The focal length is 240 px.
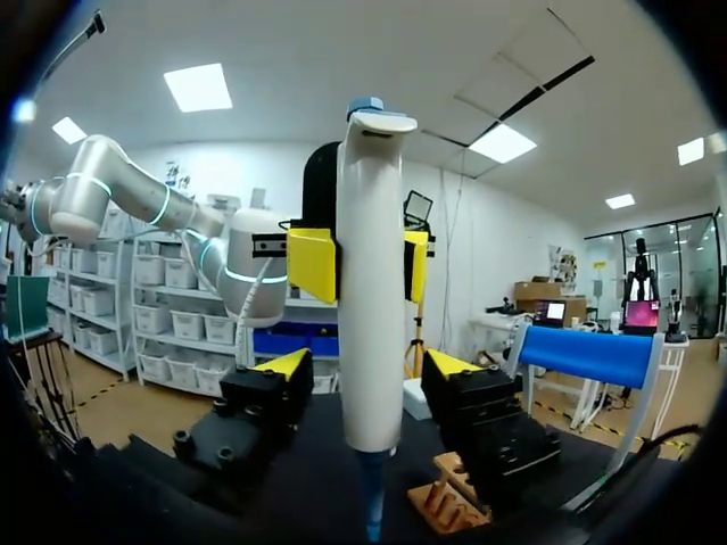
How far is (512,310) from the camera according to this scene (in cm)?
210.4

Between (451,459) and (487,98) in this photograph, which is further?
(487,98)

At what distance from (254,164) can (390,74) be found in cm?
165.1

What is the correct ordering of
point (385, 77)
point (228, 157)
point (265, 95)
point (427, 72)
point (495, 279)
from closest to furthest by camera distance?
point (427, 72) → point (385, 77) → point (265, 95) → point (228, 157) → point (495, 279)

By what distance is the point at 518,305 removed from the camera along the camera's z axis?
291.7cm

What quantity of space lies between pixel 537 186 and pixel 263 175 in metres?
3.721

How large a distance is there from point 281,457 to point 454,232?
2.865m

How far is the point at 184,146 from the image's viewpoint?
1.956m

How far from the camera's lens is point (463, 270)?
9.066 feet

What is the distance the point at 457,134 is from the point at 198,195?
9.167ft

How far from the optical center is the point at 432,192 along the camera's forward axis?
8.911ft

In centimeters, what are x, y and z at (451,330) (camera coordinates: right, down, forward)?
(103.6, 69.4, 266.7)

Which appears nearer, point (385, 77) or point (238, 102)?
point (385, 77)

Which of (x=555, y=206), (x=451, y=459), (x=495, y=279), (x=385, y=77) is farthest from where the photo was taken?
(x=555, y=206)

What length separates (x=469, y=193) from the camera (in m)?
2.884

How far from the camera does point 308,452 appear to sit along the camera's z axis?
36.4 centimetres

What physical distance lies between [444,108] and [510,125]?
2.316ft

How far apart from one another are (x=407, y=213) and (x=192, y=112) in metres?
2.330

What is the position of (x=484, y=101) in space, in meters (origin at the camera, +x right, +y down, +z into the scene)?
(1.011, -1.436, 1.456)

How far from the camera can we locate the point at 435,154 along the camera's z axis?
8.118 ft

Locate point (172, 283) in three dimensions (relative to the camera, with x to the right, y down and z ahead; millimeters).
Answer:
(-1575, 104, 1517)

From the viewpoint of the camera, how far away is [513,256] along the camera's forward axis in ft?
9.989
